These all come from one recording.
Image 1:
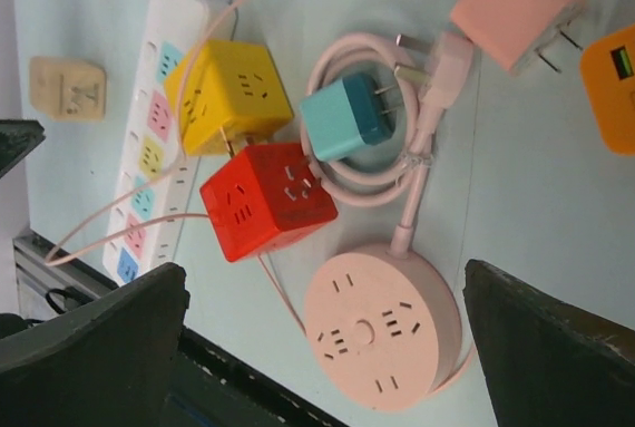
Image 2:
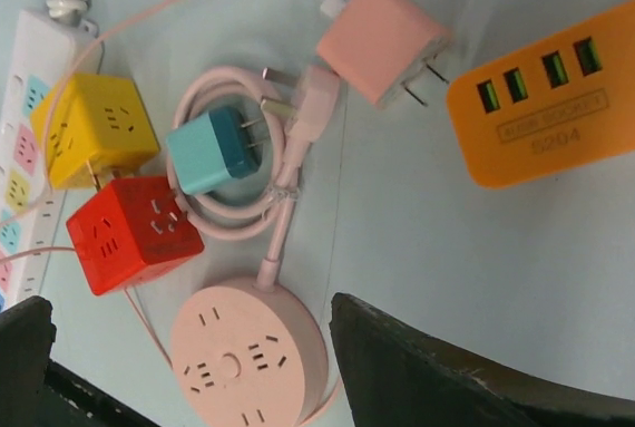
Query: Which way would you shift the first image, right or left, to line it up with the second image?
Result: left
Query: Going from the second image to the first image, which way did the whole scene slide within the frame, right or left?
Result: right
